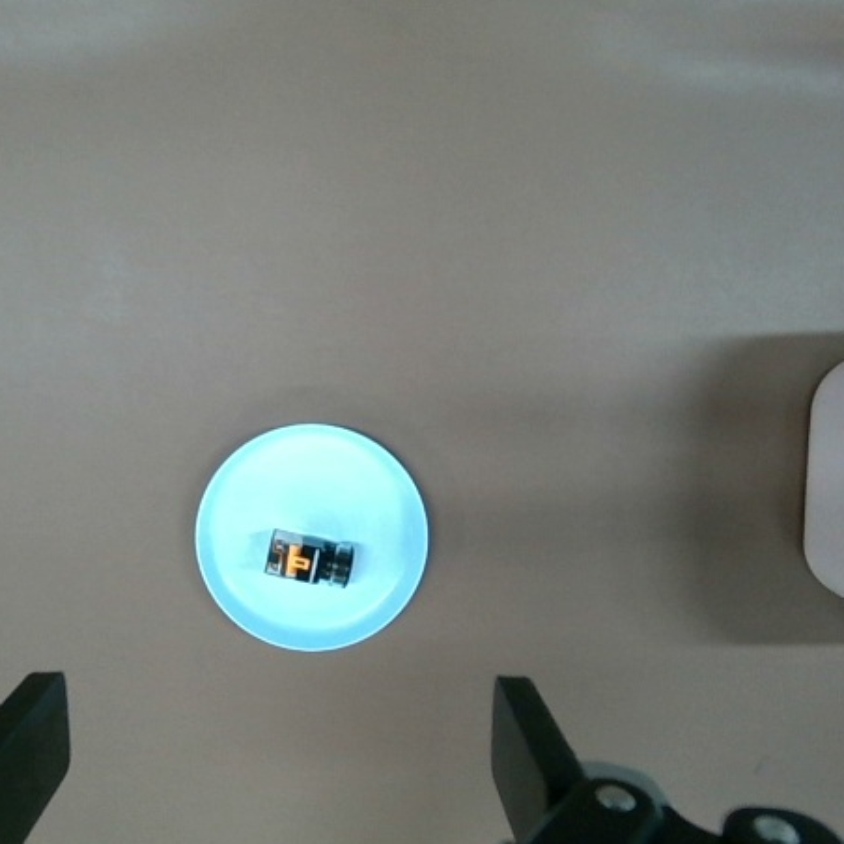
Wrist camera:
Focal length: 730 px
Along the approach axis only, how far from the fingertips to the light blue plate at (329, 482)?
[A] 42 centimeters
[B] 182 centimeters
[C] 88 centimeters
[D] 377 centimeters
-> A
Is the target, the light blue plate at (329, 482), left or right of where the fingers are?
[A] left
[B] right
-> B
